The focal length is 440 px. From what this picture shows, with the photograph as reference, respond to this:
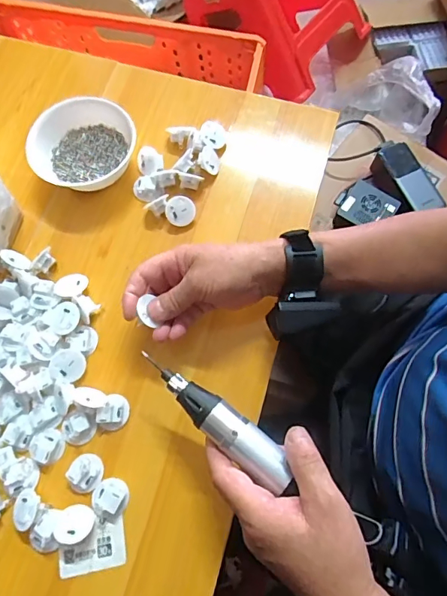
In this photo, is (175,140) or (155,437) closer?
(155,437)

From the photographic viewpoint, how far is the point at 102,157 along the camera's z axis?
52.5 centimetres

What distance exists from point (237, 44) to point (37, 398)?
0.731m

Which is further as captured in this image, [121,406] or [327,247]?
[121,406]

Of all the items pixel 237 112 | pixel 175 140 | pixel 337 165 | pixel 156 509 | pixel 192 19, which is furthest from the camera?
pixel 192 19

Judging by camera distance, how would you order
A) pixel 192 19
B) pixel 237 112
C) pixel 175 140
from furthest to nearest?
pixel 192 19
pixel 237 112
pixel 175 140

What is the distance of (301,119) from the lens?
0.567 meters

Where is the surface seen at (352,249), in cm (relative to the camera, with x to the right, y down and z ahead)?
(12.4, -4.7, 40.9)

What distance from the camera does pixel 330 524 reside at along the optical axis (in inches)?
12.15

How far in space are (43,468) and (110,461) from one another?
0.065 meters

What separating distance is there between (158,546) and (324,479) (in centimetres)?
18.5

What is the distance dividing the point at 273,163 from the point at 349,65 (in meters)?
0.523

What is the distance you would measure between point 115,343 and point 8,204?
0.617 feet

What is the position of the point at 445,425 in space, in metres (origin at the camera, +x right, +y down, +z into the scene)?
(0.174, 0.098, 0.340)

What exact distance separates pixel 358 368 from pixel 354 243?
177mm

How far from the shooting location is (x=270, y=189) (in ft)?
2.123

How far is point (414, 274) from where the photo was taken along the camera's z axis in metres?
0.402

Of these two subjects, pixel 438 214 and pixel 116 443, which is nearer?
pixel 438 214

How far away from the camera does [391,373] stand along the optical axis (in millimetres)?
475

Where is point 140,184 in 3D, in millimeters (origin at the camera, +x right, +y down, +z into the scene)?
(-96, -134, 515)

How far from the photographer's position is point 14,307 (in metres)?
0.478

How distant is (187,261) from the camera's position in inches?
16.33

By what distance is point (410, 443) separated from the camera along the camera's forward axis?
383 mm
